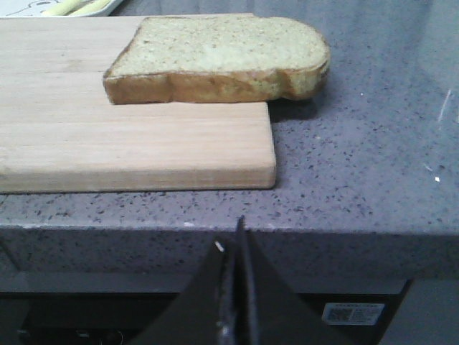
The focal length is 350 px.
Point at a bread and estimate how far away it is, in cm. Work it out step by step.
Position in the image: (228, 59)
Edge pixels: (114, 60), (329, 57)
Size in the image = √((329 − 114)² + (60 − 57)²) = 215 px
Physical size ≈ 13.9 cm
Depth = focal length × physical size / size in the image = 350 × 13.9 / 215 = 22.6 cm
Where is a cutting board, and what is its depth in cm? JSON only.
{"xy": [67, 140], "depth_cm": 19.6}
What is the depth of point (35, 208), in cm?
17.9
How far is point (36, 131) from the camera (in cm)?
20.4
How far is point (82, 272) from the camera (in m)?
0.190
